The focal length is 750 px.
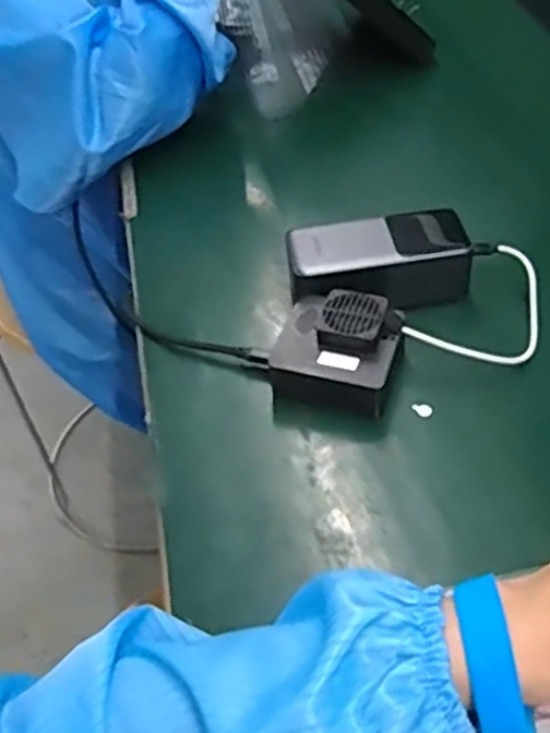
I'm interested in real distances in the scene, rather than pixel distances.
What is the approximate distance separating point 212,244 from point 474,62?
36.6 cm

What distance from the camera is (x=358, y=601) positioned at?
31.4cm

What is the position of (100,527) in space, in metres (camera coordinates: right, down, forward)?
(-0.304, 0.283, 1.366)

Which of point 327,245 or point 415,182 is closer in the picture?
point 327,245

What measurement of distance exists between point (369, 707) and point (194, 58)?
1.840ft

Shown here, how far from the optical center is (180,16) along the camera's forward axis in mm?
634

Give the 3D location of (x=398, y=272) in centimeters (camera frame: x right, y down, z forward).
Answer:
(8.8, -6.7, 51.7)

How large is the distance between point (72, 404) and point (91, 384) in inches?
21.03

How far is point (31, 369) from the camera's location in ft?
4.976

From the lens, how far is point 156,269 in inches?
23.69

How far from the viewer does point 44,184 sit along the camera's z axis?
704 mm

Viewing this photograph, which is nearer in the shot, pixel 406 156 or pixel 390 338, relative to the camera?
pixel 390 338

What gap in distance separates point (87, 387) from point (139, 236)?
0.401 meters

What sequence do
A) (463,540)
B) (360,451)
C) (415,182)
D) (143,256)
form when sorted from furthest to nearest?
(415,182) > (143,256) > (360,451) > (463,540)

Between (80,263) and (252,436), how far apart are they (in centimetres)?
46.5

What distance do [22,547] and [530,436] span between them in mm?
1145

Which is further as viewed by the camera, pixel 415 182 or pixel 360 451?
pixel 415 182

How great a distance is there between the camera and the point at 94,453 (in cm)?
144.7

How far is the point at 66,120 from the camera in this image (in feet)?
2.114

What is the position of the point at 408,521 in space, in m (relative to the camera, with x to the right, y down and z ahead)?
(0.079, 0.091, 0.436)

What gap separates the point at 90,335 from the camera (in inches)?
37.92

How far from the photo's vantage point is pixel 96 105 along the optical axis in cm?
64.7

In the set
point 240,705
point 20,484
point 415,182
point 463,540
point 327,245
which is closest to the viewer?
point 240,705
